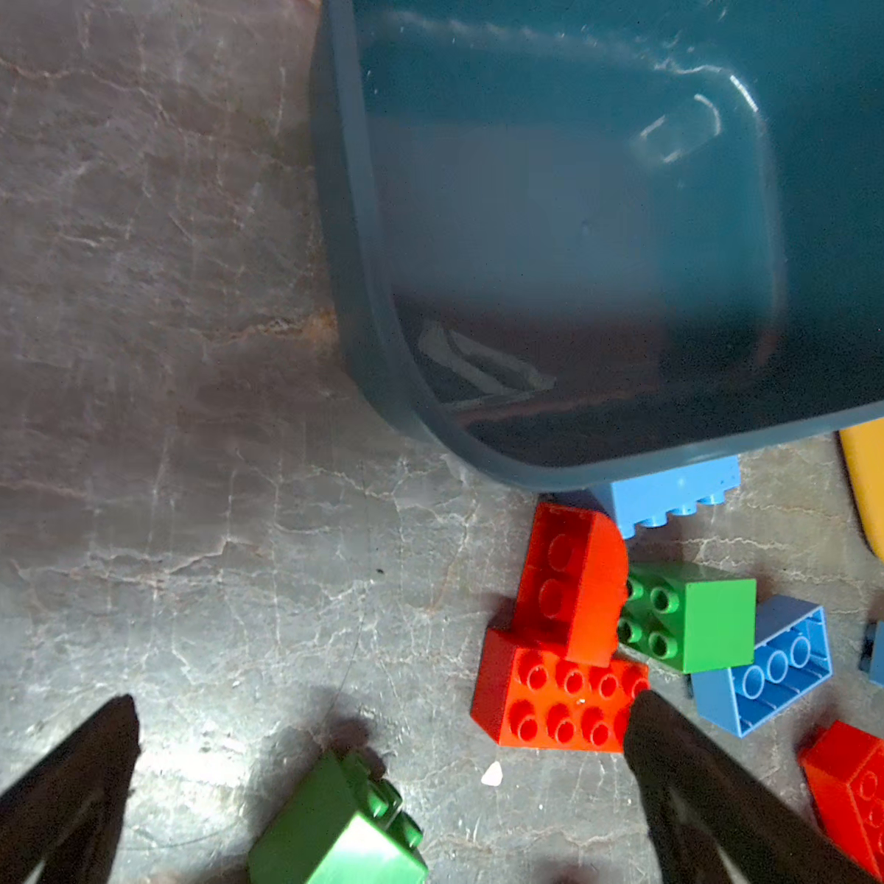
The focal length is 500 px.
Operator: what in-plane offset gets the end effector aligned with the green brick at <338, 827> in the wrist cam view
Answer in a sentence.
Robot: To point right at the green brick at <338, 827>, I need to shift 1.1 centimetres left and 6.6 centimetres down.
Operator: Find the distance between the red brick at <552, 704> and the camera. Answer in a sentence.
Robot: The z-distance from the camera to the red brick at <552, 704> is 17.8 centimetres.
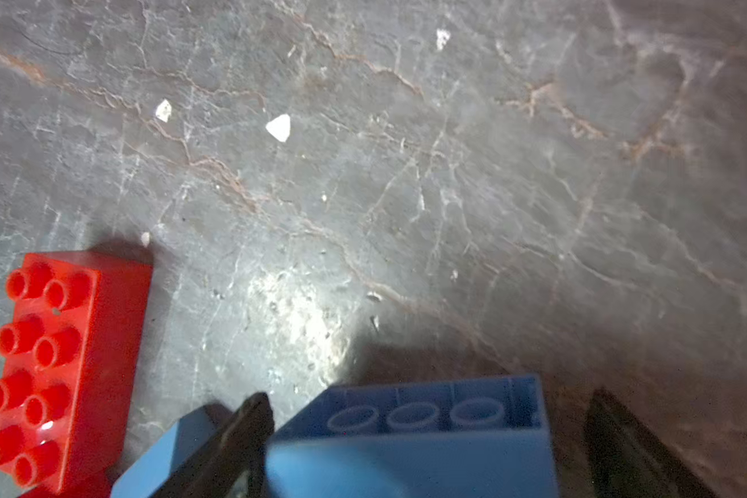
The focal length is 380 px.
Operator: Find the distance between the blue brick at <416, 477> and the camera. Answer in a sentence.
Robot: The z-distance from the camera to the blue brick at <416, 477> is 7.8 centimetres.
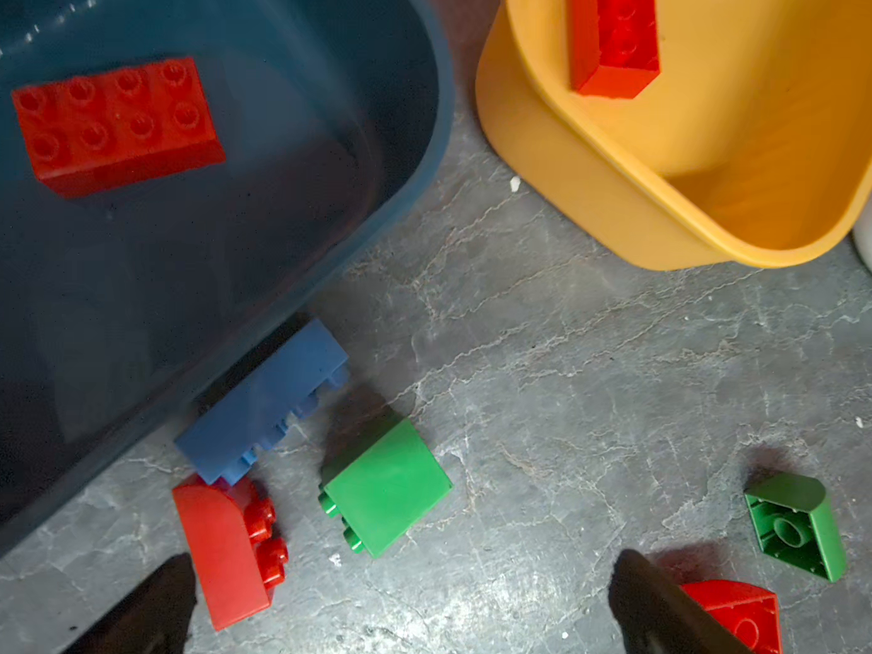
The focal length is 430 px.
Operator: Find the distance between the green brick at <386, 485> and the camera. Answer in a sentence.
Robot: The z-distance from the camera to the green brick at <386, 485> is 15.8 centimetres.
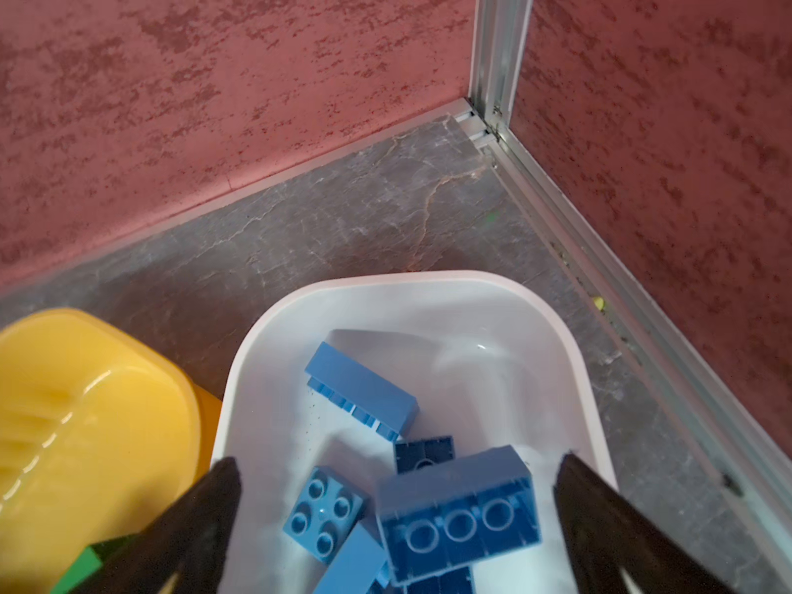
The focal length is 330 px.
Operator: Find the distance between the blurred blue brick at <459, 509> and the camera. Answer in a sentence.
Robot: The z-distance from the camera to the blurred blue brick at <459, 509> is 12.3 centimetres.
